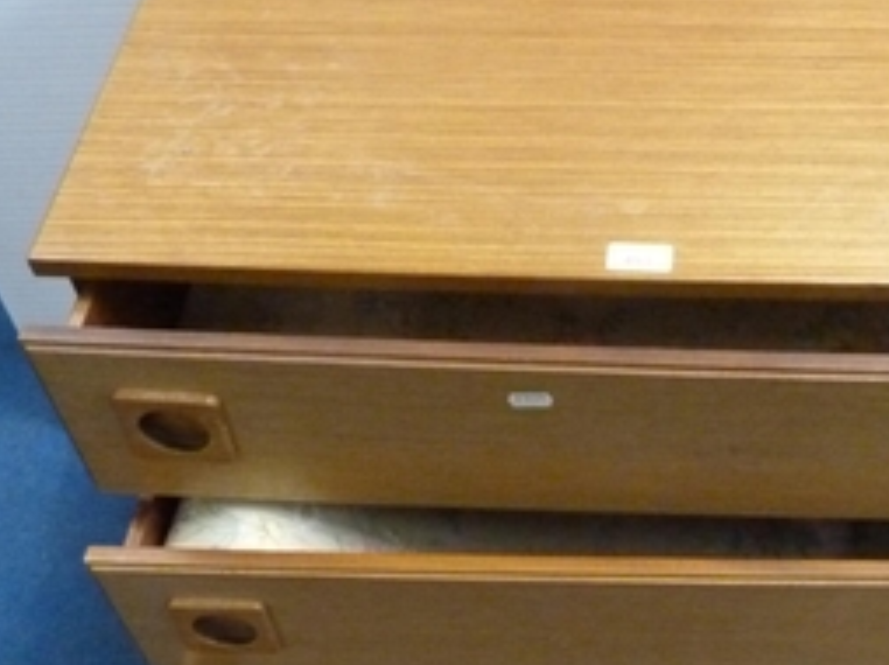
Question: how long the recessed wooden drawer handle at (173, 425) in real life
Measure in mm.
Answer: 75 mm

